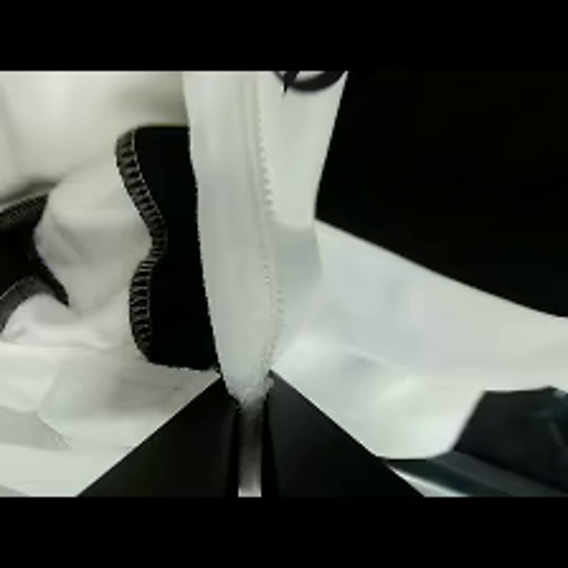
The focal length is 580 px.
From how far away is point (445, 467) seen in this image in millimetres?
280

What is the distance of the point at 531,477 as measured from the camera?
274 millimetres

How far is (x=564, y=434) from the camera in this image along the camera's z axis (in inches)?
10.30

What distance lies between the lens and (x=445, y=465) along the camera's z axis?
0.279m

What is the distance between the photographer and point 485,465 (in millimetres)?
275

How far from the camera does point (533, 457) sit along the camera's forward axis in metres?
0.269

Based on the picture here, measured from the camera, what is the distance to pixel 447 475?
282 mm
